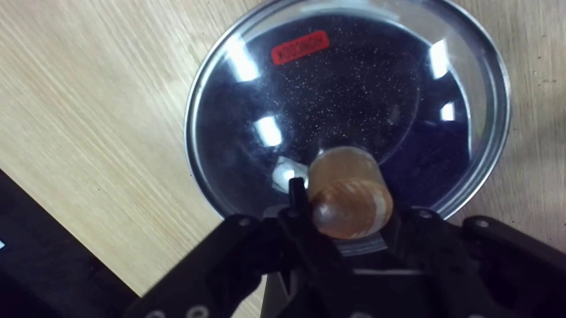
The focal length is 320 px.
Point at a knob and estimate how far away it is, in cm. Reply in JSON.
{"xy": [349, 194], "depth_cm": 14.0}
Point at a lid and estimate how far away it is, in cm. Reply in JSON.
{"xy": [353, 88], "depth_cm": 17.5}
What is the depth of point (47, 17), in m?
0.244
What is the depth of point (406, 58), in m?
0.168
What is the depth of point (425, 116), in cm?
18.1
